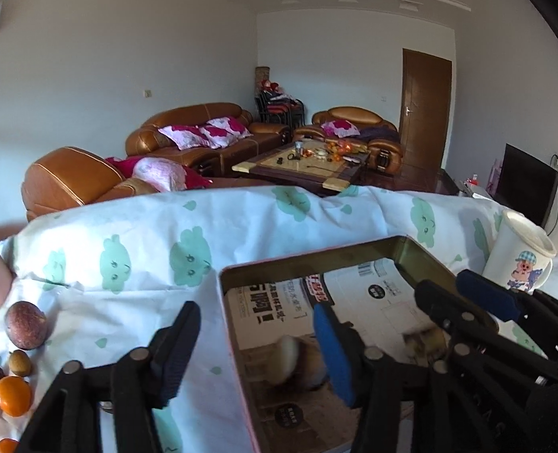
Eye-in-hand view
Give me the range from the camera to the point at 163,362. Report lengths in inches.
2.6

Let me check the distance from the point at 332,318 to the point at 51,259. Report lengths in inches.
12.7

Give the 3D distance separating the point at 205,102 and the point at 83,293. Report lengths in inches.
137.5

